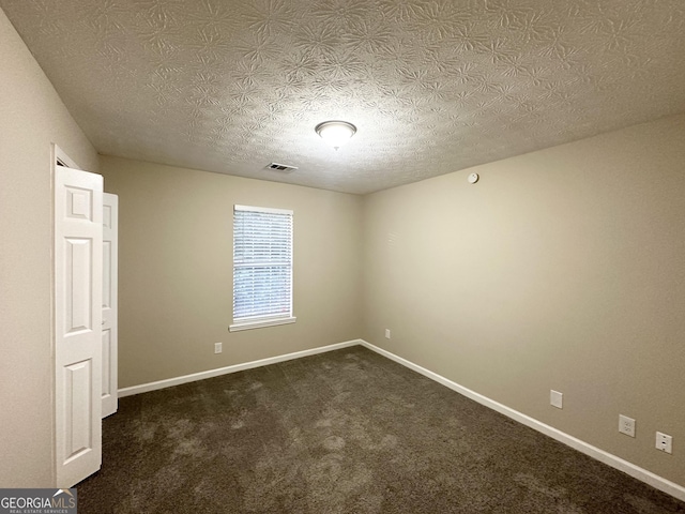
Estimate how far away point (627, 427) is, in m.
2.049
